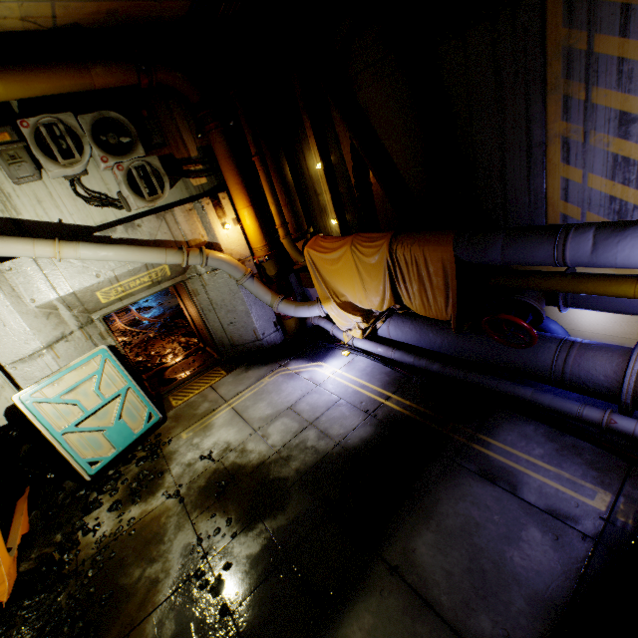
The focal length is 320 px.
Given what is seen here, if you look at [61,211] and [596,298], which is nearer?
[596,298]

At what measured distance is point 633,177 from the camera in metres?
3.82

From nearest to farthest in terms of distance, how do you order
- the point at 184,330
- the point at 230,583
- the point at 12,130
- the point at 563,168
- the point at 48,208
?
the point at 230,583 < the point at 563,168 < the point at 12,130 < the point at 48,208 < the point at 184,330

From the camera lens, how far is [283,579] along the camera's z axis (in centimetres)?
355

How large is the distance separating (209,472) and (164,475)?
0.93 meters

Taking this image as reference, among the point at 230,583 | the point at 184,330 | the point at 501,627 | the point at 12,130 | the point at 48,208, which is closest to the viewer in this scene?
the point at 501,627

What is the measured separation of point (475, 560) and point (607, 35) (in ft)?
18.7

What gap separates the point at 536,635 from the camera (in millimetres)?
2621

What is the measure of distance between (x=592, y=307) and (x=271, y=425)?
523cm

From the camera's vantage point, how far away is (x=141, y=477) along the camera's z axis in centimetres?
567

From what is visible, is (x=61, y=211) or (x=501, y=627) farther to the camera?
(x=61, y=211)

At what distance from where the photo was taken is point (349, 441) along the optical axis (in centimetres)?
502

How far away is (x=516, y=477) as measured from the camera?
3781 millimetres

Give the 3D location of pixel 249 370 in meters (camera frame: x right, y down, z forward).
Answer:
(-1.74, 1.29, 8.00)

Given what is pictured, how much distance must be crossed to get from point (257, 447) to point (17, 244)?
207 inches

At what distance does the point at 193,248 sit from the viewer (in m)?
6.98

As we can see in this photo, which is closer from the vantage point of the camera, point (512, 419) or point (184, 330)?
point (512, 419)

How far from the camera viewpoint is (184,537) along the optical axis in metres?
4.38

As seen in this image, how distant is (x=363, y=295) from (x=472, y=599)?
487cm

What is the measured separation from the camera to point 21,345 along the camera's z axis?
18.6 feet

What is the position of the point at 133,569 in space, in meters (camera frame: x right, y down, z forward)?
(-2.45, 3.30, 4.20)

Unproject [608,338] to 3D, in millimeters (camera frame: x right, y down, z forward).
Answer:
(4369, 293, 4812)

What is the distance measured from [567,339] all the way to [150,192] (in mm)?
7646
